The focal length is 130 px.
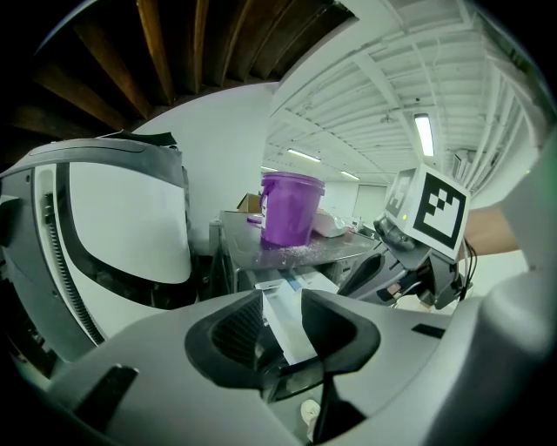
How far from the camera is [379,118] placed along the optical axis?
5.200 feet

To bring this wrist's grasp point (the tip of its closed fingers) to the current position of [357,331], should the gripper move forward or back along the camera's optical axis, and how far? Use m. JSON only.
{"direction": "back", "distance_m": 0.066}

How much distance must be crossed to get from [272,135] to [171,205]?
12.562 ft

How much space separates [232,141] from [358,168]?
479.2 cm

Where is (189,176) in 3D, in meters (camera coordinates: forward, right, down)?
(1.214, -1.001, -0.524)

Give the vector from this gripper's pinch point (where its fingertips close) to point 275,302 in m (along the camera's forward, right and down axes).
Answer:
(0.145, -0.021, 0.113)

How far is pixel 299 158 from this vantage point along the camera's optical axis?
15.171 ft

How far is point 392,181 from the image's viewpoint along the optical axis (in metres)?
4.385

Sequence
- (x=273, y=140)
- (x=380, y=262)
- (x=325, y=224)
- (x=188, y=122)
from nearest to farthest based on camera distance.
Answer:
(x=380, y=262) → (x=325, y=224) → (x=188, y=122) → (x=273, y=140)

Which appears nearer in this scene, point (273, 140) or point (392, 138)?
point (392, 138)

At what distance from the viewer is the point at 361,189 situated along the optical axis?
18.534ft

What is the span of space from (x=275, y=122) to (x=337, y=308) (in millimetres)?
3410

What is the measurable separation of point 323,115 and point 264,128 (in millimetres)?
1394

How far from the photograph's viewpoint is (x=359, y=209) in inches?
225.21

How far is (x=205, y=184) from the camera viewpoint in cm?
134.5

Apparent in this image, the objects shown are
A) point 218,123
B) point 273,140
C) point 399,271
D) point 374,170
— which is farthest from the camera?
point 374,170

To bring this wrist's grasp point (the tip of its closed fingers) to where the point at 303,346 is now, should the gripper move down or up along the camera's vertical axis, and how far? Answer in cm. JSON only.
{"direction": "down", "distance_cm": 14.2}

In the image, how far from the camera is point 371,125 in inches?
72.47

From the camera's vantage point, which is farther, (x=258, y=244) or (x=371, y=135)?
(x=371, y=135)

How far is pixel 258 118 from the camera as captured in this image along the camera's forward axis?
54.88 inches

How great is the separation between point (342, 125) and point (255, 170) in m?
2.142

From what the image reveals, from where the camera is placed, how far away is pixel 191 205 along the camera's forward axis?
1327 millimetres

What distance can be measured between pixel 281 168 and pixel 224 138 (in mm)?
4665

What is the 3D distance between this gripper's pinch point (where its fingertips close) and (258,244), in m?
0.192

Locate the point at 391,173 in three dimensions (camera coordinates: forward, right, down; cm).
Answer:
(385.8, 404.6, -187.7)

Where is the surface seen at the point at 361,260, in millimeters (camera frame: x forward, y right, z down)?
(180, 122, 54)

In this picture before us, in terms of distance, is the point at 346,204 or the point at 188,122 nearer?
the point at 188,122
